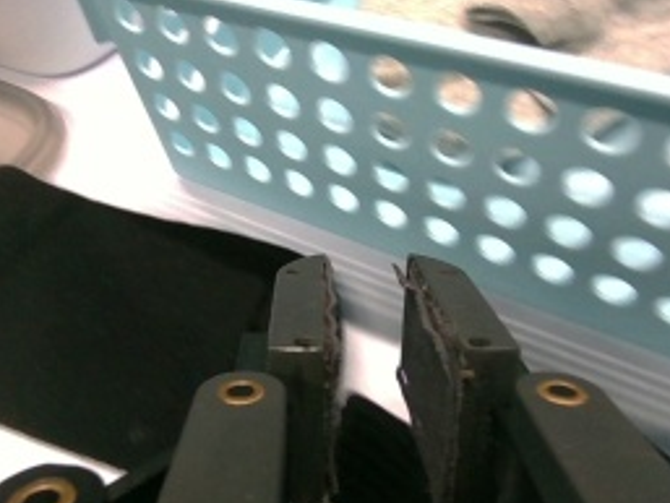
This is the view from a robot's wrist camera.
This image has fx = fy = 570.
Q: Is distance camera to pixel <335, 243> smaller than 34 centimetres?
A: yes
